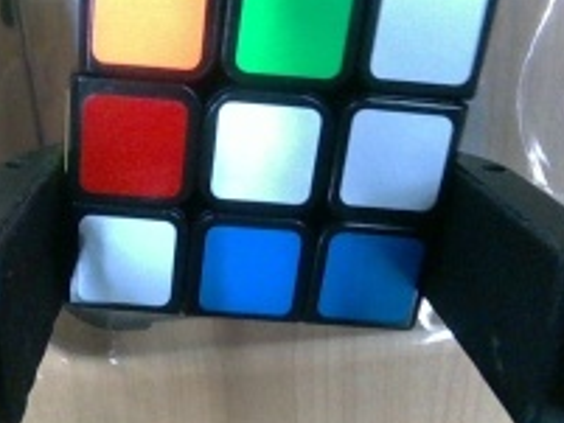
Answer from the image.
How far back is the surface at (x=467, y=387) relative to the cube at (x=279, y=124), as seen by the camera, in cm?

About 11.7 centimetres.

How far back is the surface at (x=422, y=385) relative to the surface at (x=99, y=219), as seen by the camera, in cm?

About 11.2 centimetres.

Quick one: depth of the surface at (x=335, y=273), in cm?

About 8.3 centimetres.

Depth estimate for the surface at (x=304, y=267), please. (Unit: cm)

About 8.2 centimetres.

Estimate how far the surface at (x=422, y=385) lies from the cube at (x=279, y=124) in the physical scene. (Unit: cm)

About 13.5 centimetres.

how far away is the surface at (x=166, y=180) from the camera in this shot
(Unit: cm)

About 7.5 centimetres.

What's the range from the camera to the surface at (x=360, y=51), in cm?

About 7.2 centimetres.

